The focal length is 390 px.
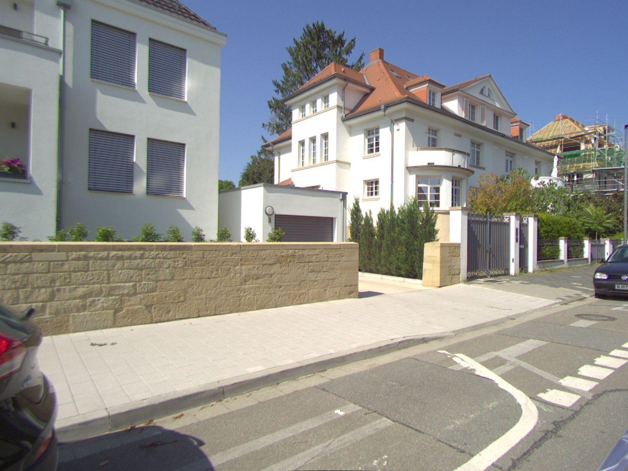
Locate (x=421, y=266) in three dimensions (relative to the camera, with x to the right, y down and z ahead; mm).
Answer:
(3456, 955, 12317)

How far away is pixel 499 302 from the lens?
9203mm

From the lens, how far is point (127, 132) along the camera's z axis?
38.5 feet

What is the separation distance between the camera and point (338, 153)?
23.6 meters

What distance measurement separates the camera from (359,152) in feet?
77.3

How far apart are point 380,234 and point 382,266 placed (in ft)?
3.66

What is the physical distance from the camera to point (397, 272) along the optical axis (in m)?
13.0

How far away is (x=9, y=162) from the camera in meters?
8.86

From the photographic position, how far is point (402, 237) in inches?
497

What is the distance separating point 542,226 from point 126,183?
1566 centimetres

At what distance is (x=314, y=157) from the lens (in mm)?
26014

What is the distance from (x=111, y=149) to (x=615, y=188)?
4190 centimetres

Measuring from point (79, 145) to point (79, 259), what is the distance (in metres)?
6.52

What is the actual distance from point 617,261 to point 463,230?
4191 mm

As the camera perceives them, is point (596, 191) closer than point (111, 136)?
No

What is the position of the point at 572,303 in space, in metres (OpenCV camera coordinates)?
(6.37, 1.62, 9.31)

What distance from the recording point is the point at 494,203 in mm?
17966

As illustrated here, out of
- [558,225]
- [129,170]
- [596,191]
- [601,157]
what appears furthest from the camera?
[601,157]

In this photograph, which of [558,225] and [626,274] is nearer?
[626,274]

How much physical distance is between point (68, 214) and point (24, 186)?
1.87 meters

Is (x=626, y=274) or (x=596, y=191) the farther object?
(x=596, y=191)

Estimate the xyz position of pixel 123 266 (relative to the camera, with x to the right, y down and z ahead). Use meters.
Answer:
(-2.94, 0.46, 6.19)

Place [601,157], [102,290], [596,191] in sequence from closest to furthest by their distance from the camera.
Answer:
[102,290], [596,191], [601,157]
